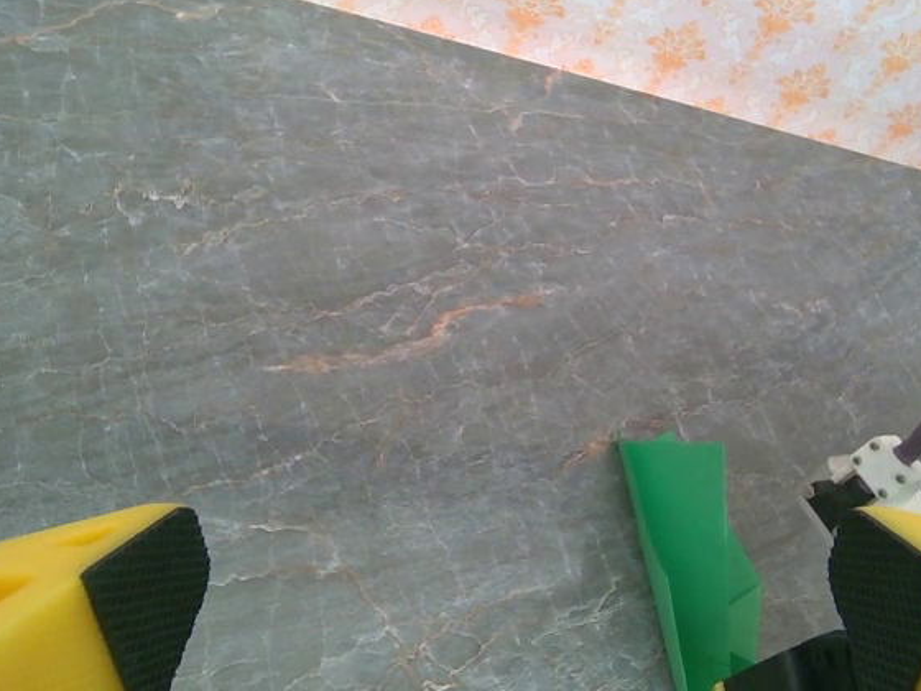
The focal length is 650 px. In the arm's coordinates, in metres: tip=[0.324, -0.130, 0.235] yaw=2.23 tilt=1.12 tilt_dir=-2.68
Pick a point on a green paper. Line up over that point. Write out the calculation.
Green paper: at (706, 583)
Going straight down, the gripper lands at: (318, 681)
Gap right in the picture ≈ 0.182 m
Gap up in the picture ≈ 0.049 m
Picture right, in the arm's axes = (cos(yaw), sin(yaw)) = (cos(2.23), sin(2.23)) = (-0.612, 0.790)
Picture up, in the arm's axes = (-sin(yaw), cos(yaw)) = (-0.790, -0.612)
Move = gap right × picture right + gap up × picture up = 0.182 × (-0.612, 0.790) + 0.049 × (-0.790, -0.612) = (-0.150, 0.114) m
Goal = tip + move = (0.324, -0.130) + (-0.150, 0.114) = (0.174, -0.016) m
Distance to move = √((-0.150)² + 0.114²) = 0.188 m
Lined up already (within 0.02 m)? 0.188 ≥ 0.02, so no
